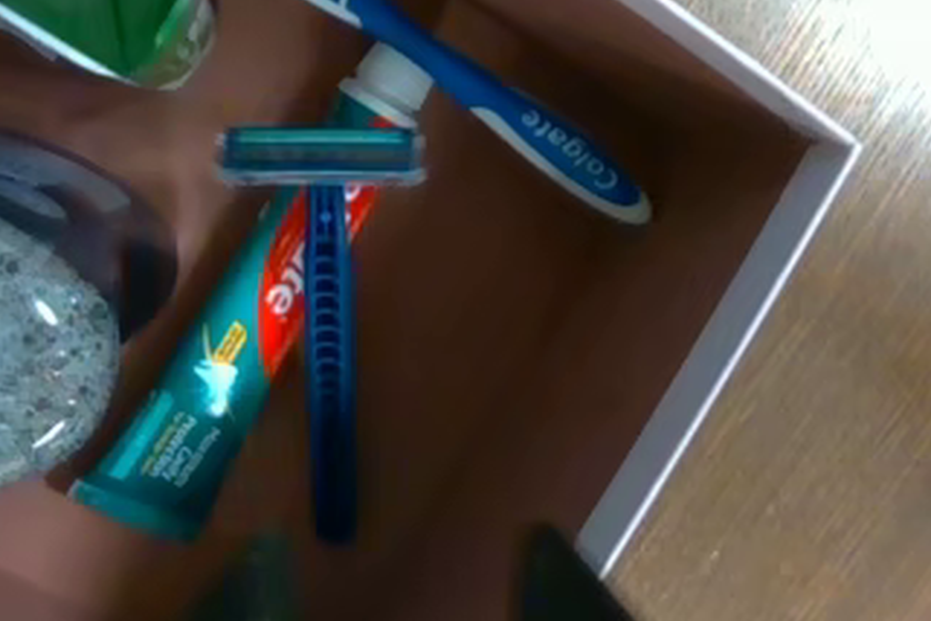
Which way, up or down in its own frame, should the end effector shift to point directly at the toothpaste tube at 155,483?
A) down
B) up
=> A)
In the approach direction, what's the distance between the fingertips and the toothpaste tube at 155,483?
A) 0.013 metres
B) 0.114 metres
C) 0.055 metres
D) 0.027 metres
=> B)
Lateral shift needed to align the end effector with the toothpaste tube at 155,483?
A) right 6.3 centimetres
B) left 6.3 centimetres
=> B)
